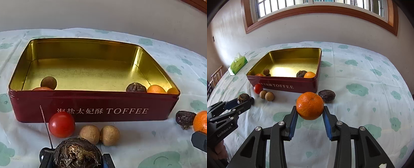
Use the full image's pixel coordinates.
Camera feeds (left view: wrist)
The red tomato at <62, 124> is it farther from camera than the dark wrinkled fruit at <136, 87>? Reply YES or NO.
NO.
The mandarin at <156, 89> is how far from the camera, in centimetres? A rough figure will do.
Around 24 cm.
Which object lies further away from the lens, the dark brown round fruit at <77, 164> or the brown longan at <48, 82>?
The brown longan is the farther one.
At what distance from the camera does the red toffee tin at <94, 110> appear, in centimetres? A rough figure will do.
19 cm.
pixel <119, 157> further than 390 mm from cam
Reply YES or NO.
NO.
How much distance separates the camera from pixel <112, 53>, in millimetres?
About 344 mm from the camera.
